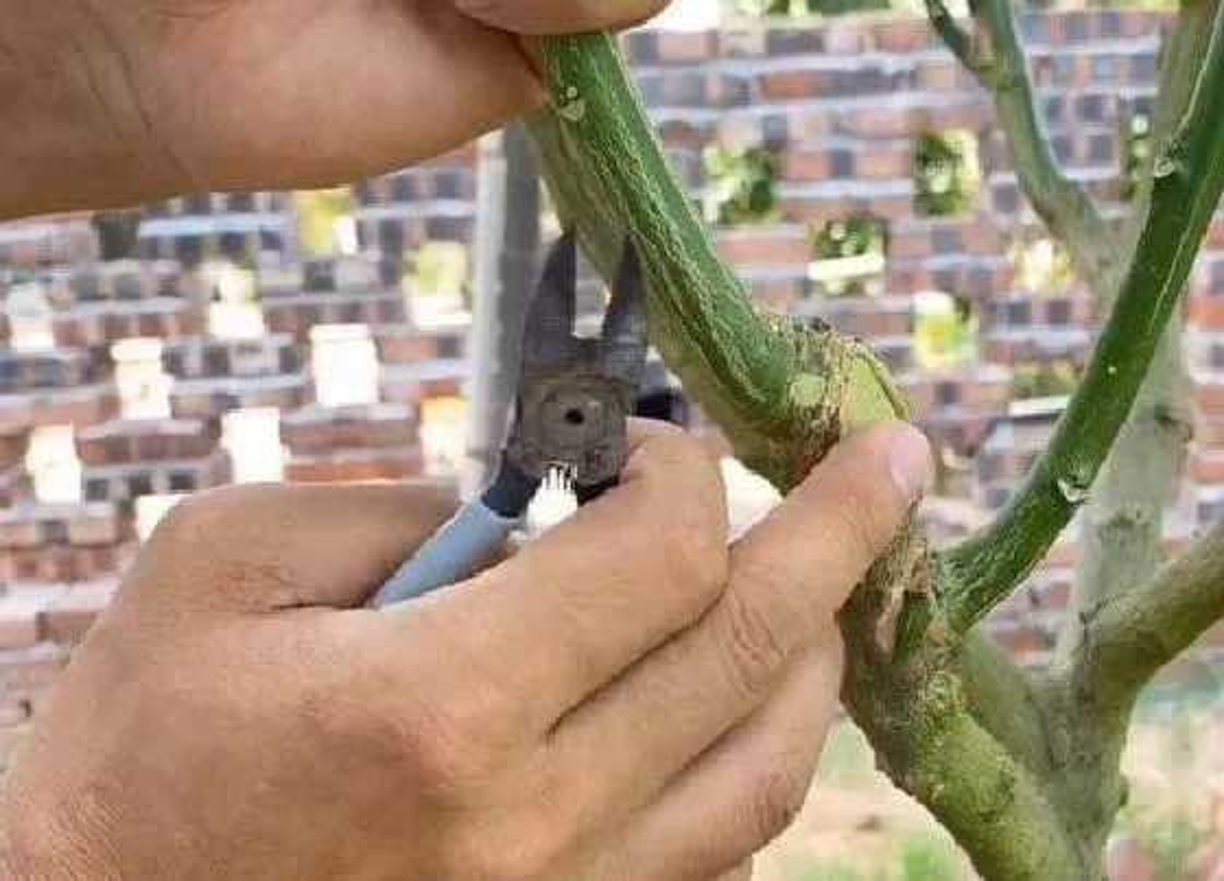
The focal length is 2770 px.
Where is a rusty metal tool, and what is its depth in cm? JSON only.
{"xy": [549, 418], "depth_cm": 44.9}
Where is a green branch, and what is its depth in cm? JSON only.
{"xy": [693, 274], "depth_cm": 43.9}
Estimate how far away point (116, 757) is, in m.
0.450
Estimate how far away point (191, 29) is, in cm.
48.9
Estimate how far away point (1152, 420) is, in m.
0.668
